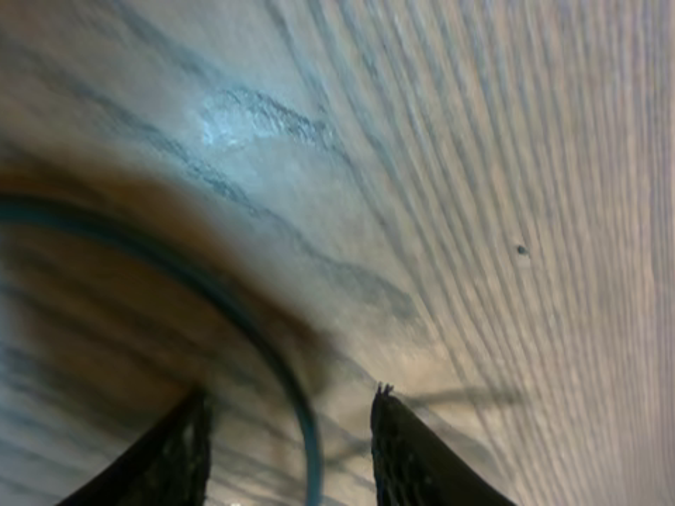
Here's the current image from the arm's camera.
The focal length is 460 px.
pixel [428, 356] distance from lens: 126 millimeters
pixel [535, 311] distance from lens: 143 millimeters
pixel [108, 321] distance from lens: 77 millimeters
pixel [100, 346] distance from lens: 78 millimeters
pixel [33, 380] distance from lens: 74 millimeters
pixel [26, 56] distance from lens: 58 millimeters
